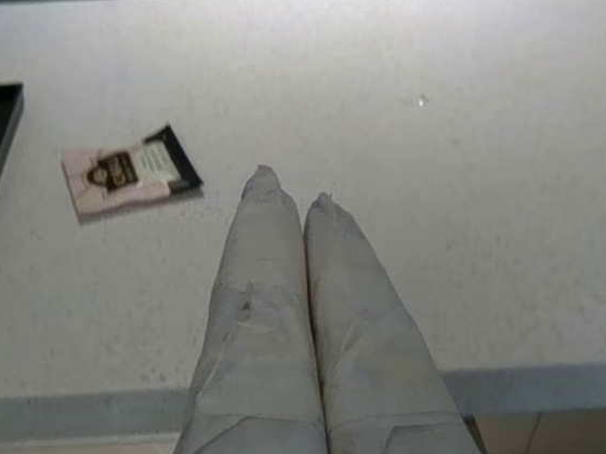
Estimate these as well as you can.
Q: Please estimate how far the spot at (43,158) lies from the sachet at (129,172). In cm, please. Return JSON.
A: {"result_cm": 7.6}
Q: Please estimate how far the spot at (538,370) lies from the spot at (171,142). In cm, please. Return JSON.
A: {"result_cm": 31.4}
Q: Please estimate how far the spot at (552,85) lies from the spot at (48,111). In cm, please. Return JSON.
A: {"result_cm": 44.3}
Q: Please estimate how far the spot at (574,44) lies from the spot at (524,80). In cm, please. Return JSON.
A: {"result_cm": 10.3}
Q: quick q: the spot at (43,158) farther from cam than the spot at (574,44)? Return JSON.
A: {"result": false}
Q: Give me the depth of the sachet at (129,172). In cm, please. Return JSON.
A: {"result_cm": 51.1}
Q: Along the viewing direction, how far away is the spot at (48,111) in cm? Return JSON.
A: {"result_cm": 59.1}
Q: Check the photo: how much farther is the spot at (524,80) than the spot at (538,370) in cm? Return JSON.
A: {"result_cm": 27.0}
